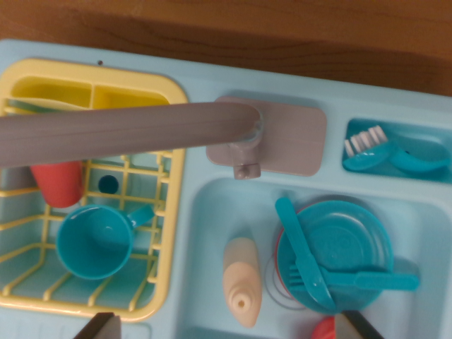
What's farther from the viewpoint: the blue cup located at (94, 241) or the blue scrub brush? blue cup
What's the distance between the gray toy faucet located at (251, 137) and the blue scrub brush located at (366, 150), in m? 0.150
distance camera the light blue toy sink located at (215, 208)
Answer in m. 0.388
